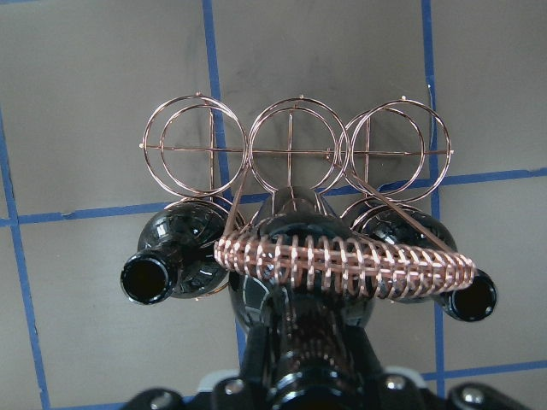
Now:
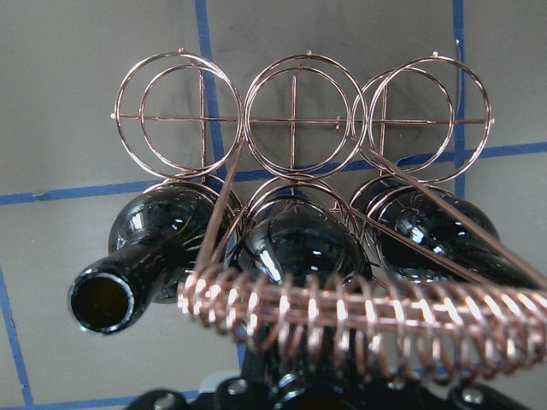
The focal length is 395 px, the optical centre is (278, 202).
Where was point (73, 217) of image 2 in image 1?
[96, 234]
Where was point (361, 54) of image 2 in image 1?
[347, 96]
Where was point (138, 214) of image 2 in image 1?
[162, 225]
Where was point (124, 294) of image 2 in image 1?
[162, 273]
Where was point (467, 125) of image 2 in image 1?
[438, 156]
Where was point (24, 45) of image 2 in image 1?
[61, 87]
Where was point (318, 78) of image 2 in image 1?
[310, 116]
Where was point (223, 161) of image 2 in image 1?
[230, 183]
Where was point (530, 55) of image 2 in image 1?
[491, 98]
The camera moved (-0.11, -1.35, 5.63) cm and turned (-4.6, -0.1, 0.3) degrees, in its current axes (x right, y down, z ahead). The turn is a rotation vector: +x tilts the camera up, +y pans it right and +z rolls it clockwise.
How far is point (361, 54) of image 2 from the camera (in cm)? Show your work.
Same point in image 1: (347, 96)
Lens distortion: small
Corrected for the turn = (347, 96) rotated by (4.6, 0.1, -0.3) degrees = (349, 61)
Parallax in x = 349 - 361 = -12 px
Pixels from centre = 349 - 278 = 71 px
Depth = (focal length * move right - pixels from centre * move ahead) / parallax = (395 * (-0.11) - 71 * 5.63) / (-12) = (-43.45 - 399.73) / (-12) = -443.18 / (-12) = 36.9 cm
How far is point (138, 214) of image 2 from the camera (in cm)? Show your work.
Same point in image 1: (162, 225)
Lens distortion: small
Corrected for the turn = (162, 225) rotated by (4.6, 0.1, -0.3) degrees = (163, 194)
Parallax in x = 163 - 138 = 25 px
Pixels from centre = 163 - 278 = -115 px
Depth = (focal length * move right - pixels from centre * move ahead) / parallax = (395 * (-0.11) - (-115) * 5.63) / 25 = (-43.45 - (-647.45)) / 25 = 604 / 25 = 24.2 cm
